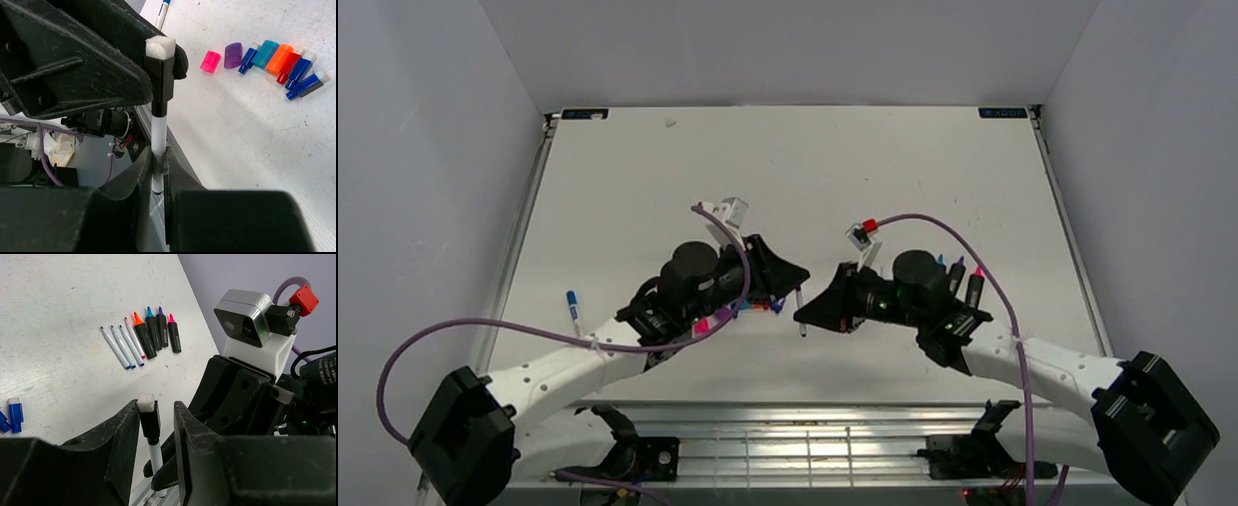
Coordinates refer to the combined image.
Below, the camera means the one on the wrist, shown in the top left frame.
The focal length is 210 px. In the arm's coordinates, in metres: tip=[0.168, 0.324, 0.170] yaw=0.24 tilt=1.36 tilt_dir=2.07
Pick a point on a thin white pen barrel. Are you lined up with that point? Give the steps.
Thin white pen barrel: at (159, 131)
Spot straight below the gripper: (263, 172)
Offset right in the picture ≈ 0.027 m (measured in the arm's xy plane; from this camera angle, the point appears left of the landing spot)
Offset up in the picture ≈ 0.004 m
Picture right, in the arm's axes = (cos(yaw), sin(yaw)) = (cos(0.24), sin(0.24)) = (0.971, 0.238)
Picture up, in the arm's axes = (-sin(yaw), cos(yaw)) = (-0.238, 0.971)
Move = offset right × picture right + offset up × picture up = 0.027 × (0.971, 0.238) + 0.004 × (-0.238, 0.971) = (0.025, 0.010) m
Target = tip + move = (0.168, 0.324) + (0.025, 0.010) = (0.193, 0.334) m
Distance to move = √(0.025² + 0.010²) = 0.027 m
Lined up (within 0.02 m)? 0.027 ≥ 0.02, so no
